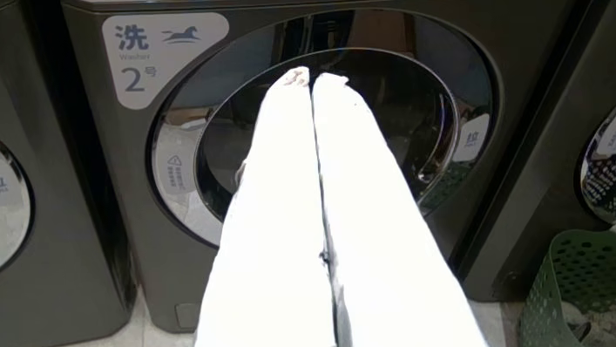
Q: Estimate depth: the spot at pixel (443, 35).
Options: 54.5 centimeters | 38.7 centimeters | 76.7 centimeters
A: 76.7 centimeters
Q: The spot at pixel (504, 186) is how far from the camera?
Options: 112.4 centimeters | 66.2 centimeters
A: 112.4 centimeters
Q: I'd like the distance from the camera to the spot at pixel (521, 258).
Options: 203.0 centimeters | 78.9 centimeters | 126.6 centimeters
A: 126.6 centimeters
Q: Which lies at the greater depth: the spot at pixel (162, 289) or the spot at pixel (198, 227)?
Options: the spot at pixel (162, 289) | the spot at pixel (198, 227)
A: the spot at pixel (162, 289)
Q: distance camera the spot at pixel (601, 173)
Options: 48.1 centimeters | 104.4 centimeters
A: 104.4 centimeters
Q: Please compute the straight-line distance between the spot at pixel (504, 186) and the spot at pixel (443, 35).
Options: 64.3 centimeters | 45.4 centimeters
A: 45.4 centimeters
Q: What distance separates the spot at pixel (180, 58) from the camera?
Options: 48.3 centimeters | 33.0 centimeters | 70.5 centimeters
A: 70.5 centimeters
